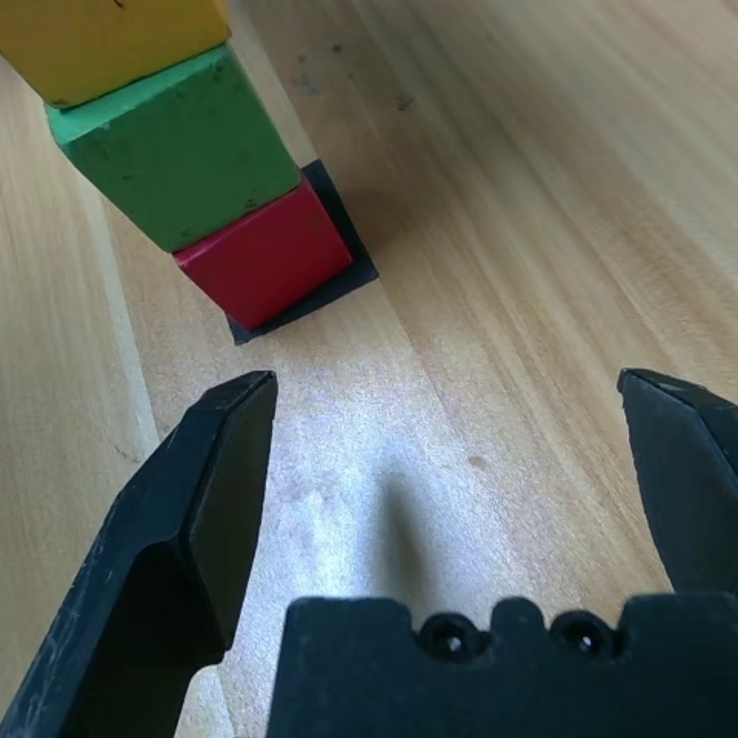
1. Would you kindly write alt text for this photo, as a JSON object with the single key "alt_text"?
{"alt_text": "Open black gripper jaws above a wooden surface, near a stack of yellow, green and red blocks on a dark square"}
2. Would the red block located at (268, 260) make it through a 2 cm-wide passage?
No.
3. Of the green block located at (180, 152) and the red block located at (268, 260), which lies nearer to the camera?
The green block.
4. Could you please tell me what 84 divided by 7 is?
12
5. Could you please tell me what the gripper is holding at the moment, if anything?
Nothing; it's empty
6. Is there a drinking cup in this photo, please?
No
